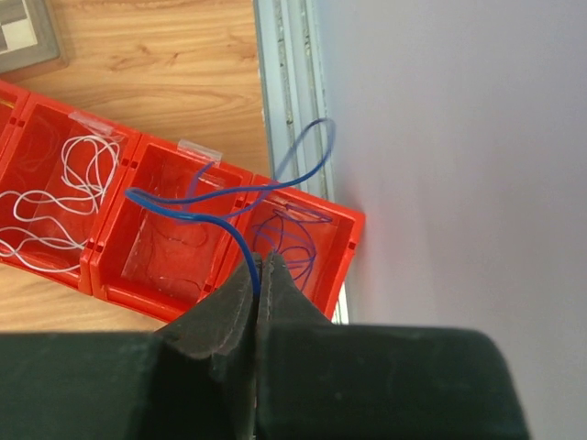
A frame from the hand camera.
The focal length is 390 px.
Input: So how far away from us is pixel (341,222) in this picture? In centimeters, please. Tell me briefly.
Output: I'd say 44.0 cm.
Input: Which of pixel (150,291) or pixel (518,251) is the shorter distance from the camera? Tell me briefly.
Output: Looks like pixel (518,251).
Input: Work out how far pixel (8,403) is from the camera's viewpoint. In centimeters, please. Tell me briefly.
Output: The camera is 2.9 cm from pixel (8,403).
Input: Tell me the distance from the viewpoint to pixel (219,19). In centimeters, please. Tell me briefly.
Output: Roughly 48.9 cm.
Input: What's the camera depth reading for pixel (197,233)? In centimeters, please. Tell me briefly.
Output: It's roughly 45.9 cm from the lens.
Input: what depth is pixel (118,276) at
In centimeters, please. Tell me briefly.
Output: That's 43.5 cm.
